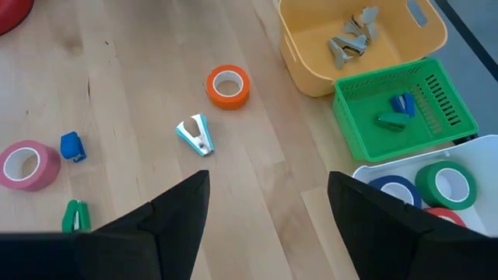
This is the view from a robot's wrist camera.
Measured from the camera, the green stapler @ (75, 216) is 12.0 inches away.
Measured from the camera, the orange tape roll @ (227, 86) is 14.9 inches away.
Measured from the camera, the teal staple remover @ (196, 134) is 14.1 inches away.
Measured from the camera, the pink tape roll @ (27, 165) is 12.8 inches away.
Measured from the camera, the blue stapler @ (71, 146) is 12.9 inches away.
Horizontally, the teal staple remover @ (196, 134) is offset from the gripper to the left.
